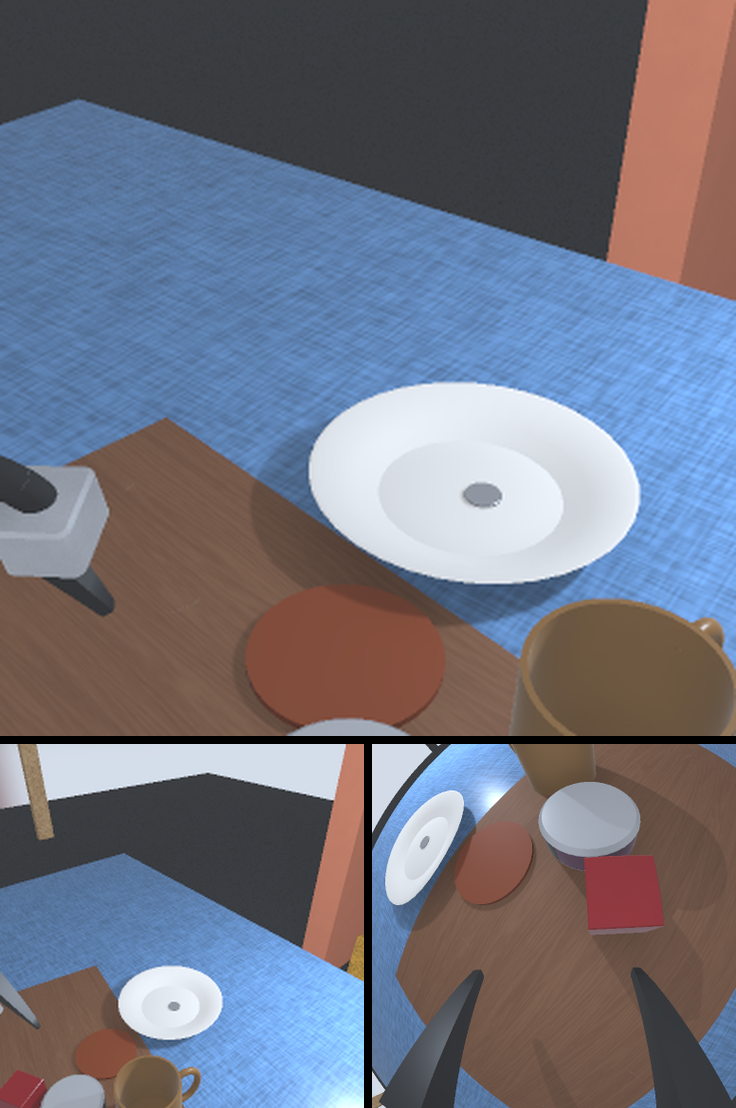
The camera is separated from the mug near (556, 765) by 12.7 cm.
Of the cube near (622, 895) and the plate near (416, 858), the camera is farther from the plate.
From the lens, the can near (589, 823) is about 12.1 cm away.
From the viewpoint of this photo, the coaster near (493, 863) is 17.2 cm away.
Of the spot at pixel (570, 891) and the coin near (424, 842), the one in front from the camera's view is the spot at pixel (570, 891).
